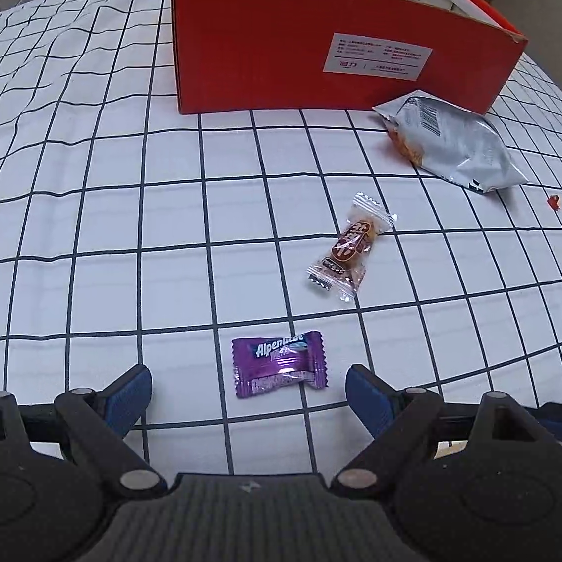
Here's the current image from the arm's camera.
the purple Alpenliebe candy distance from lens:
171 mm
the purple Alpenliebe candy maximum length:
44 mm
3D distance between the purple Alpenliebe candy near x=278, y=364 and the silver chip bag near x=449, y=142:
199 mm
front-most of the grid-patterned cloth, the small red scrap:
the grid-patterned cloth
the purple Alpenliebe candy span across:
24 mm
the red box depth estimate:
204 mm
